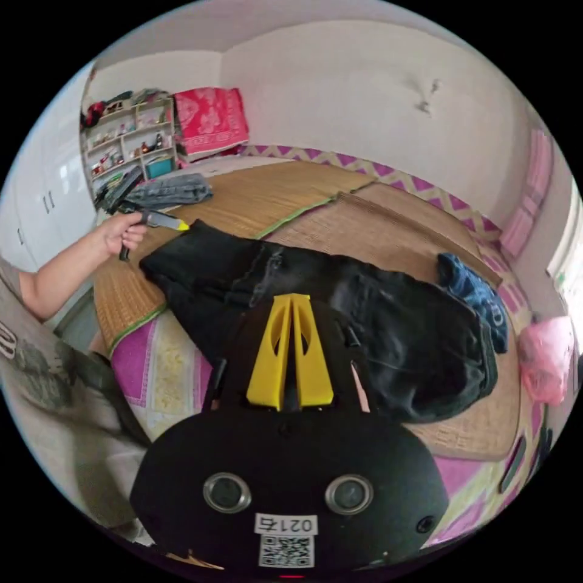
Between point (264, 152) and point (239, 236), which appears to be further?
point (264, 152)

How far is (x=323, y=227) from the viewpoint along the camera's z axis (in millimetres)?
531

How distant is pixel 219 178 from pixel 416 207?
4.557 feet

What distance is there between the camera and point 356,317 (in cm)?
29.6

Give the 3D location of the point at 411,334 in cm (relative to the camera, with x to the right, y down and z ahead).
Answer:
(22.0, 6.6, 27.6)

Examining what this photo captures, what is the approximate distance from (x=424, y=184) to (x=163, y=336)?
202.8 cm

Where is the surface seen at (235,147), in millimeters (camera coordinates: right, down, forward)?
(-837, -2165, 1847)

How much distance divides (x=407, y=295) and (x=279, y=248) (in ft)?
1.040

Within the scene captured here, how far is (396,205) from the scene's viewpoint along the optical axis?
2.878ft

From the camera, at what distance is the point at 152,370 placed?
0.745ft

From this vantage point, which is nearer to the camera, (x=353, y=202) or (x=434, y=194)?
(x=353, y=202)

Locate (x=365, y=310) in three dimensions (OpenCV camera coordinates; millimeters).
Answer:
(134, 21, 308)

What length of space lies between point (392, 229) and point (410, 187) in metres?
1.219

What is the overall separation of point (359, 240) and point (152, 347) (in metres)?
0.600

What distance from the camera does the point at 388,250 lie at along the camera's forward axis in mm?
486

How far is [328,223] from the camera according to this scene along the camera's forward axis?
0.553m

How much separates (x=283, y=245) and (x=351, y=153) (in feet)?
5.721

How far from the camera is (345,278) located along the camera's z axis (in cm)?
35.4

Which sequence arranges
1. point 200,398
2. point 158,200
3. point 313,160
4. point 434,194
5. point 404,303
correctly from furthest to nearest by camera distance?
point 313,160, point 434,194, point 158,200, point 404,303, point 200,398

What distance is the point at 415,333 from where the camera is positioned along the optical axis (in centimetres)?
27.7

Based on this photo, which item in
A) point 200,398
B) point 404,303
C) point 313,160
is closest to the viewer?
point 200,398

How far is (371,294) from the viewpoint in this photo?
1.081 ft

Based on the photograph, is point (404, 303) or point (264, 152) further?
point (264, 152)
